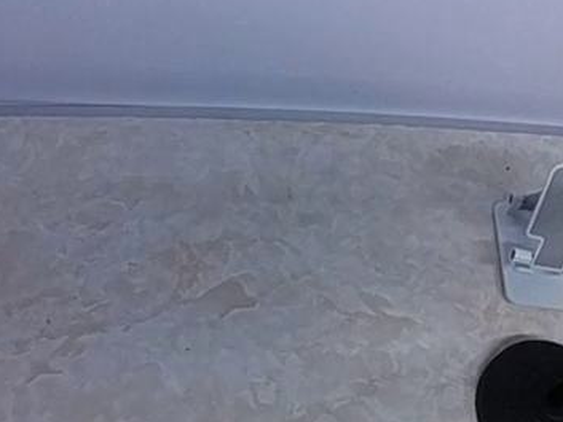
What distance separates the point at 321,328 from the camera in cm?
40.9

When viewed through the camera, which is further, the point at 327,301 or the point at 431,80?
the point at 431,80

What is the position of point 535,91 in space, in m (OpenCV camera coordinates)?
(0.284, -0.134, 0.580)

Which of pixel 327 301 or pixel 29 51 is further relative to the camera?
pixel 29 51

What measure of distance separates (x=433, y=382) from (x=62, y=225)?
312 millimetres

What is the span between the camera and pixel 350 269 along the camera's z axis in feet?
1.459

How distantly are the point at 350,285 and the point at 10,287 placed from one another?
0.264m

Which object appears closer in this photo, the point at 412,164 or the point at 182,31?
the point at 182,31

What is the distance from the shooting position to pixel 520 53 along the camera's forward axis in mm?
536

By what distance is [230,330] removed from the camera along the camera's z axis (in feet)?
1.314

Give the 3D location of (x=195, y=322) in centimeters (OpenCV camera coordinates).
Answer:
(-6.3, 8.1, 40.1)

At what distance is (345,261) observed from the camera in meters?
0.448

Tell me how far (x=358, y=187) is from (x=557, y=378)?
0.780 ft

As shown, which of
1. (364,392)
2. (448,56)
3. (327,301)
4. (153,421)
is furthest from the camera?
(448,56)

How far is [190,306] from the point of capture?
1.341ft

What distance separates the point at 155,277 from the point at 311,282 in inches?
4.72

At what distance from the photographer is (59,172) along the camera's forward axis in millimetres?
468

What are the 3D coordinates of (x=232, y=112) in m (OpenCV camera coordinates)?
(-0.050, -0.097, 0.553)

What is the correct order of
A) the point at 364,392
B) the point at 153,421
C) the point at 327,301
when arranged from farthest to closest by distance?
1. the point at 327,301
2. the point at 364,392
3. the point at 153,421

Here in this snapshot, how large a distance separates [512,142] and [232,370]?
0.386m

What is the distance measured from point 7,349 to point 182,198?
190 mm

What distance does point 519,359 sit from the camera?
39.1 cm

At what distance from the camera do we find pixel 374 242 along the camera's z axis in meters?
0.463
